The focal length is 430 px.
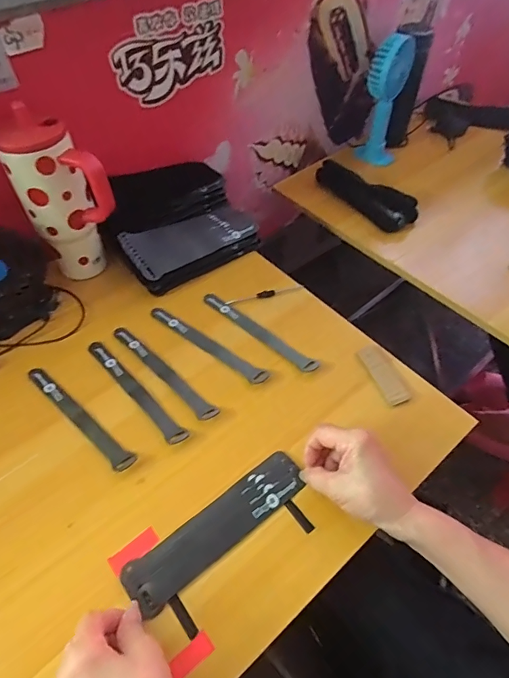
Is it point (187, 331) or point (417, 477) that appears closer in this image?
point (417, 477)

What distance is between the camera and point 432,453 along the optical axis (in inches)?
18.63

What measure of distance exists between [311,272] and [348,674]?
1.36m

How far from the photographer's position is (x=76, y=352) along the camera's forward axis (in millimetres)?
569

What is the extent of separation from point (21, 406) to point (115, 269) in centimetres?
24.3

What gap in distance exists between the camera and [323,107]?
2.829ft

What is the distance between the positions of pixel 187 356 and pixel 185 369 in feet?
0.06

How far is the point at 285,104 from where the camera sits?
0.80 metres

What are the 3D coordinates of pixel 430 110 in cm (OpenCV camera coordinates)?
(40.1, -52.1, 98.5)

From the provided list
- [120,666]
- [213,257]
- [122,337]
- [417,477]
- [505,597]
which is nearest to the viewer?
[120,666]

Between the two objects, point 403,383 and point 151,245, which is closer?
point 403,383

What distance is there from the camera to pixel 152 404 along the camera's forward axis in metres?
0.52

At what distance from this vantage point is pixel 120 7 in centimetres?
58.2

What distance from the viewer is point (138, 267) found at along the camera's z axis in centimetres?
61.0

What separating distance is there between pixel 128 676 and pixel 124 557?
12.1 cm

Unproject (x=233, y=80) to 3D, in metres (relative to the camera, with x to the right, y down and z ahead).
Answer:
(-0.033, -0.416, 0.694)

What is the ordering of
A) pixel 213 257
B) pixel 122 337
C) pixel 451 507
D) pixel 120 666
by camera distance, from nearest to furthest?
pixel 120 666, pixel 122 337, pixel 213 257, pixel 451 507

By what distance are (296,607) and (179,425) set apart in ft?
0.72

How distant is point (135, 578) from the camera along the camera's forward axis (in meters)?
0.40

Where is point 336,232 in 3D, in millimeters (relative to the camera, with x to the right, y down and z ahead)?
(150, -195, 788)

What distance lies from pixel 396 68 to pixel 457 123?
277mm

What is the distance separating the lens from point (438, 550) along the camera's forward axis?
1.227ft

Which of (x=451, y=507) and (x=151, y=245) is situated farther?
(x=451, y=507)
